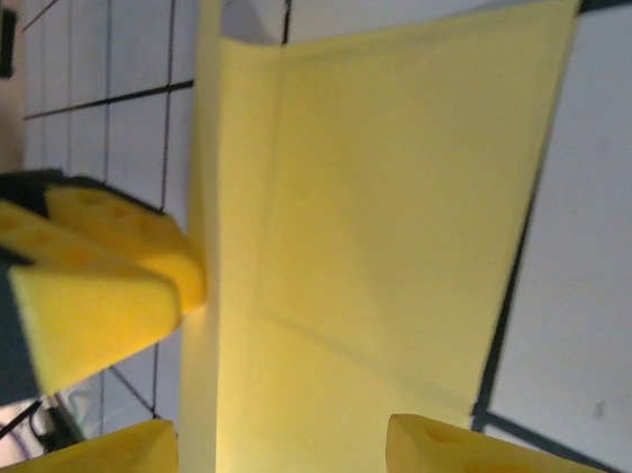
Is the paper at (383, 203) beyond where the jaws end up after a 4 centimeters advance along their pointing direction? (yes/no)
yes
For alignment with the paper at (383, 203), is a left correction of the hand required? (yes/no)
no
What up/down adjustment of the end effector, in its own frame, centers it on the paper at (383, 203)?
up 3.0 centimeters
